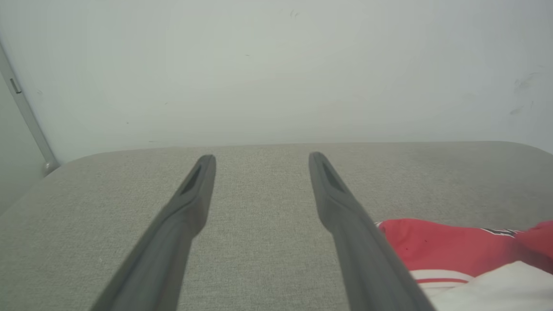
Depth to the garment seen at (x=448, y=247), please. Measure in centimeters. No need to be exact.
Approx. 27 cm.

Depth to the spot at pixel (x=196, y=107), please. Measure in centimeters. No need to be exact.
Approx. 61 cm.

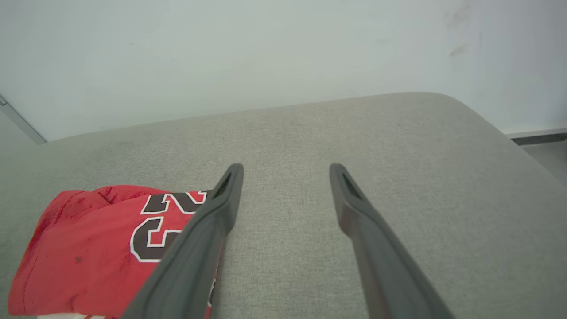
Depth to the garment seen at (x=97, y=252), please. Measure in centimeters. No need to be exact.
Approx. 21 cm.

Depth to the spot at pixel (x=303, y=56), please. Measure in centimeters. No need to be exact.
Approx. 57 cm.

